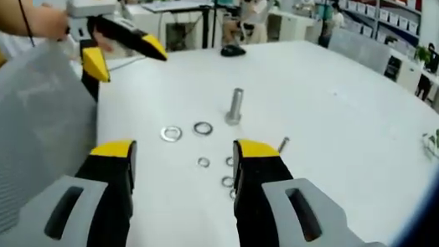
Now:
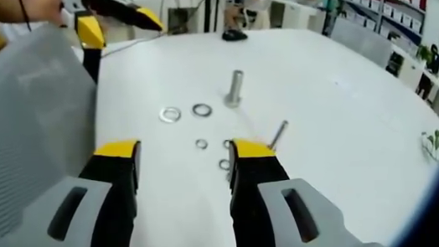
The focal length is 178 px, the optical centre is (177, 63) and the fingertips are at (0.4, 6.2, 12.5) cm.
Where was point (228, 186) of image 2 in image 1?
[231, 197]
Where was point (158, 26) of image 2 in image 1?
[163, 55]
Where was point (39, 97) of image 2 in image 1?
[39, 113]
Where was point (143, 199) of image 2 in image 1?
[142, 210]
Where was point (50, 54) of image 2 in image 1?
[50, 69]
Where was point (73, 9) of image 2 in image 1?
[78, 37]
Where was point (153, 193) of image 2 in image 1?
[153, 207]
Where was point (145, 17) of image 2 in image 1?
[151, 46]
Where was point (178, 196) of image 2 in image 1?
[181, 212]
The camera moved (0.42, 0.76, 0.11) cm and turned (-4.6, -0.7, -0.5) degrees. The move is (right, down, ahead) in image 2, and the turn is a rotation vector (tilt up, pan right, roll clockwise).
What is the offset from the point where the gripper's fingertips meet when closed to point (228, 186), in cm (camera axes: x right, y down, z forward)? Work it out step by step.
Same point in image 1: (231, 197)
Lens distortion: too large to triangulate
Depth ~ 16.9 cm
Right of the camera ~ 6.0 cm
Down from the camera ~ 14.6 cm
From the fingertips = (right, down, depth) - fingertips = (6.0, 14.6, 16.9) - (0.4, 6.2, 12.5) = (5.6, 8.4, 4.4) cm
Would the fingertips close on that exact spot? no
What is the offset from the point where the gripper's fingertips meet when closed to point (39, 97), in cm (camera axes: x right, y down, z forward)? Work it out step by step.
Same point in image 1: (39, 113)
Lens distortion: too large to triangulate
Depth ~ 18.4 cm
Right of the camera ~ -18.6 cm
Down from the camera ~ 4.6 cm
From the fingertips = (right, down, depth) - fingertips = (-18.6, 4.6, 18.4) - (0.4, 6.2, 12.5) = (-19.0, -1.6, 5.9) cm
Would the fingertips close on that exact spot? no
